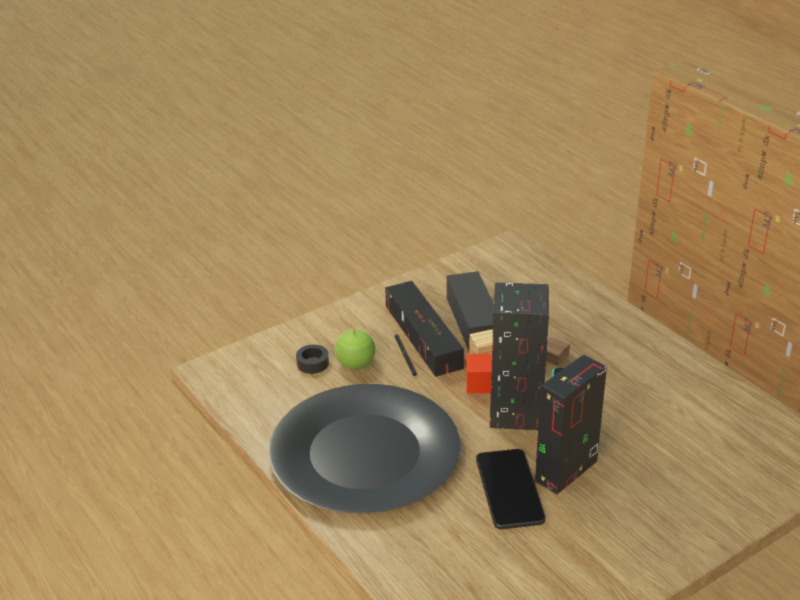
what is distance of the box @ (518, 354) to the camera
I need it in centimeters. 161 cm or so.
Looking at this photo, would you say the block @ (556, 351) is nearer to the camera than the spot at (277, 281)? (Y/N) Y.
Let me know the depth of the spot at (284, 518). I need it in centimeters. It's 268 cm away.
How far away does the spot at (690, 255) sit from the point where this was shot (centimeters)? 295 cm or so.
